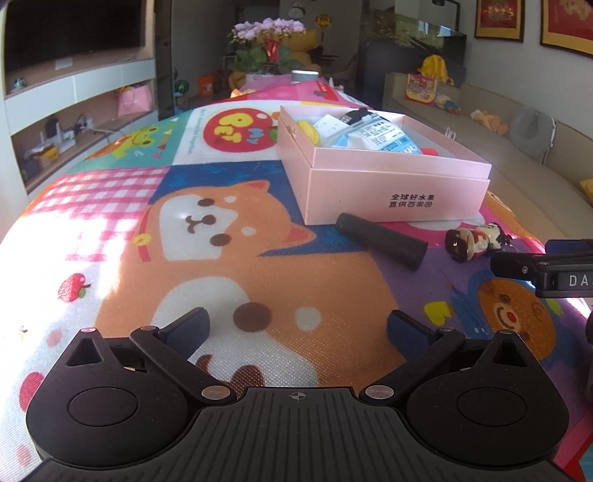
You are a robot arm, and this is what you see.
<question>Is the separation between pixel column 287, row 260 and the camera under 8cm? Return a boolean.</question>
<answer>False</answer>
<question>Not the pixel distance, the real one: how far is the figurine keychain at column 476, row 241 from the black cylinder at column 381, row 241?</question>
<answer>Approximately 8.2cm</answer>
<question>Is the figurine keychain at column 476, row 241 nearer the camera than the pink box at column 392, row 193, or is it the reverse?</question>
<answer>The figurine keychain</answer>
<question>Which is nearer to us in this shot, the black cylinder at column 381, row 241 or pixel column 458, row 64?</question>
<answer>The black cylinder at column 381, row 241</answer>
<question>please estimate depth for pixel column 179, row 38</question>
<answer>Approximately 252.5cm</answer>
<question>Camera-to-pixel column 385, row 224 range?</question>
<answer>Approximately 24.2cm</answer>
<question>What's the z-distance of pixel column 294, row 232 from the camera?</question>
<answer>Approximately 22.6cm</answer>
